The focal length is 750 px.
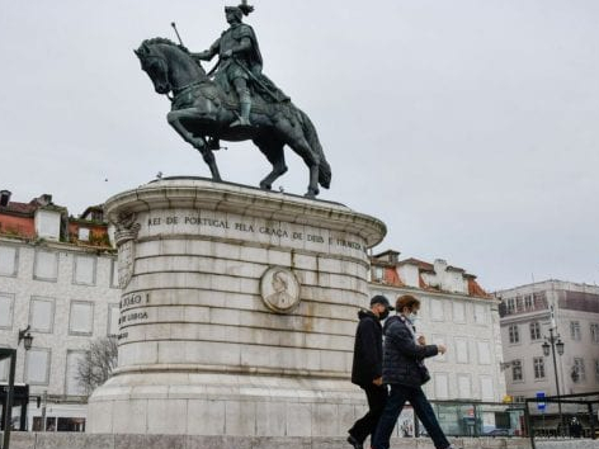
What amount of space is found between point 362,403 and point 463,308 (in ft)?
163

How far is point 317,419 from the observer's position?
14165mm

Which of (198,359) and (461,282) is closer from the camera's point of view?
(198,359)

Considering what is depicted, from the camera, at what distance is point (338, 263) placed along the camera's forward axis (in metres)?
16.2

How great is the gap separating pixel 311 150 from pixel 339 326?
424 cm

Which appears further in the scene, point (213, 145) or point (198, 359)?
point (213, 145)

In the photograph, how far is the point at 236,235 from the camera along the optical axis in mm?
14991

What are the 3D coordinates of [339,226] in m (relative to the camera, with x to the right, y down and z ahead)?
(0.87, 0.04, 16.51)

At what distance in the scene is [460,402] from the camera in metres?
20.1

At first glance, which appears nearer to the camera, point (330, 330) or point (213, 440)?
point (213, 440)

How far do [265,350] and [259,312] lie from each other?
2.44 ft

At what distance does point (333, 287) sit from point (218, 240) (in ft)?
9.11

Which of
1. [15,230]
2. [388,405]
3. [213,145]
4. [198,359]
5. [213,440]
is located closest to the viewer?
[388,405]

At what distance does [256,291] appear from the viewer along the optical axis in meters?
14.7

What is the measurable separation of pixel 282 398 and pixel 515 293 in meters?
63.3

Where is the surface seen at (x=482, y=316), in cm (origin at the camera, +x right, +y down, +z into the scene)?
(1540, 773, 6406)

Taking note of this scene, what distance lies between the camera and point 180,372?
537 inches

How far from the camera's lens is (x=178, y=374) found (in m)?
13.6

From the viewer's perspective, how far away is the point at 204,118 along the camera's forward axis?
51.1 ft

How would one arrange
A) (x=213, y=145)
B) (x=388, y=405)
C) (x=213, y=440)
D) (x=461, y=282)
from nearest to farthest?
(x=388, y=405)
(x=213, y=440)
(x=213, y=145)
(x=461, y=282)

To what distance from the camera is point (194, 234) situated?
14.6m

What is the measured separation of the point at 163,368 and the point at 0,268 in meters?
33.3

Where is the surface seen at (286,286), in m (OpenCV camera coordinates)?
(-0.27, 1.24, 15.06)
